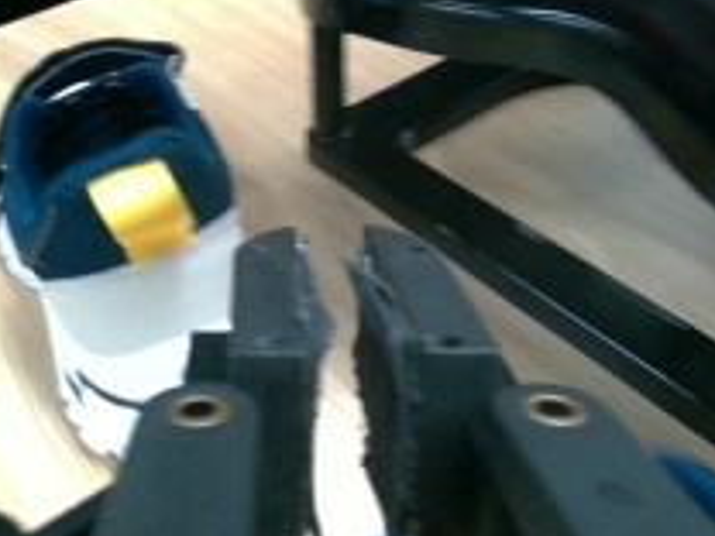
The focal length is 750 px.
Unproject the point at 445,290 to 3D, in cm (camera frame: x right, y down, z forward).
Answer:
(1.0, 0.3, 9.3)

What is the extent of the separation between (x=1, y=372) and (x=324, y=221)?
14.8 centimetres

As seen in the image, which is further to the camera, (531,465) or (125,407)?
(125,407)

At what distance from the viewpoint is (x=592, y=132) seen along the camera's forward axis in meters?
0.377

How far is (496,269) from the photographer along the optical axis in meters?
0.298

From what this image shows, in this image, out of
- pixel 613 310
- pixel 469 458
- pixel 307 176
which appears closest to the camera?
pixel 469 458

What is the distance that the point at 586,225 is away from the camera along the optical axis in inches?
12.99

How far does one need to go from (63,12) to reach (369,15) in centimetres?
32.3

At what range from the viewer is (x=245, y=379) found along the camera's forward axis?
0.078 metres

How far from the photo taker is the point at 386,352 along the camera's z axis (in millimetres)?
88

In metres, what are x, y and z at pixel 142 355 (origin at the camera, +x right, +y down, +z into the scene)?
(-0.066, 0.027, 0.223)

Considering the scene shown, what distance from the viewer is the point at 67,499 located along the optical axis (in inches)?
9.29

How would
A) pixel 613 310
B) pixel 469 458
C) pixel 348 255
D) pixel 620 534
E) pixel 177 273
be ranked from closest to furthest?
pixel 620 534 < pixel 469 458 < pixel 177 273 < pixel 613 310 < pixel 348 255

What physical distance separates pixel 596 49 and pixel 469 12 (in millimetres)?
42

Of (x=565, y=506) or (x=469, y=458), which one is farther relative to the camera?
(x=469, y=458)

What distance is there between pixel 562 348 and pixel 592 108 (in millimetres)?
160

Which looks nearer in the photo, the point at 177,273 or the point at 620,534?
the point at 620,534

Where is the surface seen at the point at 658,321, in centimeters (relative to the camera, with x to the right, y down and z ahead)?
(10.4, 1.8, 27.8)

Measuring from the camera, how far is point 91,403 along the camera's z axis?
23.4cm

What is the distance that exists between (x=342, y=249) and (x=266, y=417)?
24.2 centimetres

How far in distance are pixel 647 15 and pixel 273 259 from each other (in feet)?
0.566

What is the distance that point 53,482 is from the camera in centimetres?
24.1

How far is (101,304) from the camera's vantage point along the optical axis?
21.4cm
